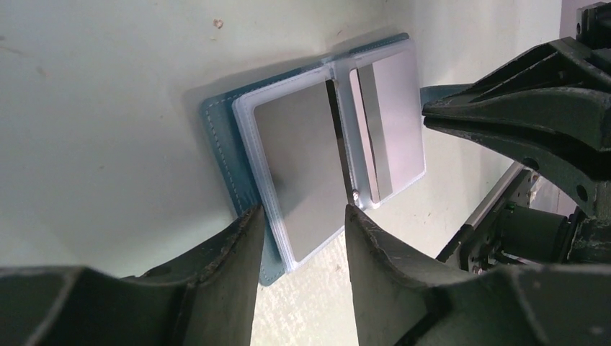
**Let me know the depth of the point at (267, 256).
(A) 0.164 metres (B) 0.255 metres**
A

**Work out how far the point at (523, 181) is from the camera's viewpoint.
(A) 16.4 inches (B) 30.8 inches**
A

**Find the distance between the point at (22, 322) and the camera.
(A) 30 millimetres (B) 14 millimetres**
A

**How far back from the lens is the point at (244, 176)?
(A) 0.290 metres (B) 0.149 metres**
B

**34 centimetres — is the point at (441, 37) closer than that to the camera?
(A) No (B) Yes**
B

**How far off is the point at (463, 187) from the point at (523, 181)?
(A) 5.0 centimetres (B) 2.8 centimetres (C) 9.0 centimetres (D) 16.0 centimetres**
D

